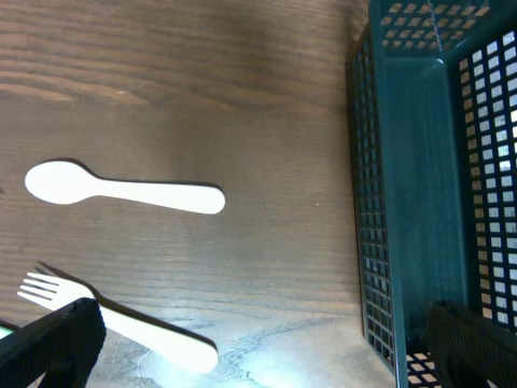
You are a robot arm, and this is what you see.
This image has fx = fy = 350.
I'd like the distance from the camera to the white spoon at pixel (60, 183).
A) 284 mm B) 560 mm C) 144 mm

A) 284 mm

State whether the white spoon at pixel (60, 183) appears left or right of the gripper.
A) left B) right

A) left

Looking at this frame, how far are the fingertips from the dark green basket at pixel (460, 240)?
A) 139 mm B) 1279 mm C) 292 mm D) 611 mm

C) 292 mm

